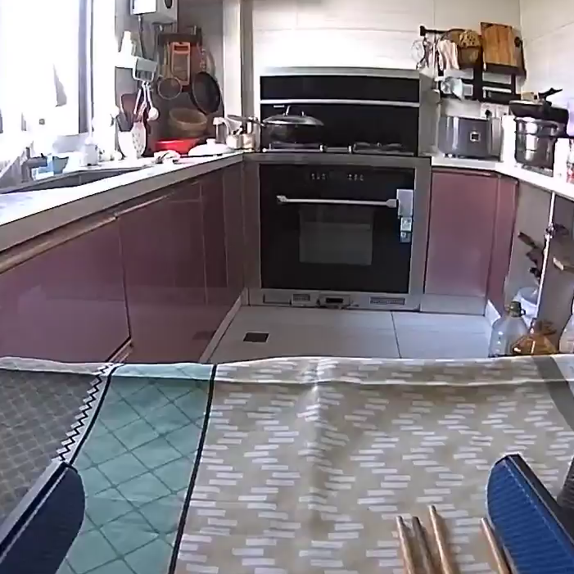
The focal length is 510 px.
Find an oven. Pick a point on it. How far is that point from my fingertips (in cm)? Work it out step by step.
Where the fingertips would meet: at (283, 452), depth ≈ 13.1 cm
Oven: at (338, 223), depth ≈ 242.2 cm
Ahead = object depth - fingertip depth = 242.2 - 13.1 = 229.1 cm
Right of the fingertips ≈ 26.2 cm
Down from the fingertips ≈ -50.5 cm
Distance = √(ahead² + right² + down²) = √(229.1² + 26.2² + (-50.5)²) = 236.1 cm
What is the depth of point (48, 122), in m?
1.507
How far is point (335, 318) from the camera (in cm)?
244.4
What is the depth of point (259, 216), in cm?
243.6
